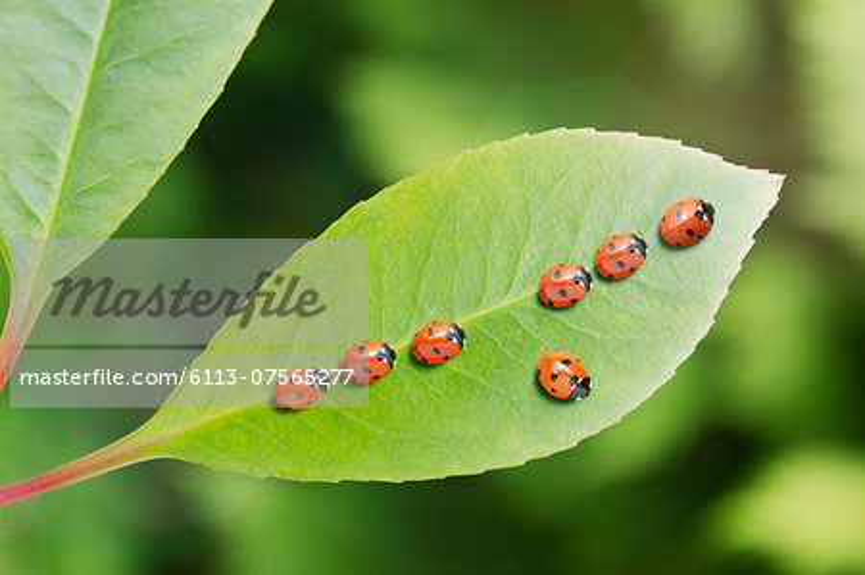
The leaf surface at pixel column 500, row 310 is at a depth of 17.7 centimetres.
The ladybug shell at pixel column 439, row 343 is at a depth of 17.4 centimetres.
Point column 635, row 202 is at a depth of 17.4 centimetres.
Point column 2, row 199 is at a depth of 16.6 centimetres.
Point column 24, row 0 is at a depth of 16.9 centimetres.
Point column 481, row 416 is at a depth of 17.2 centimetres.
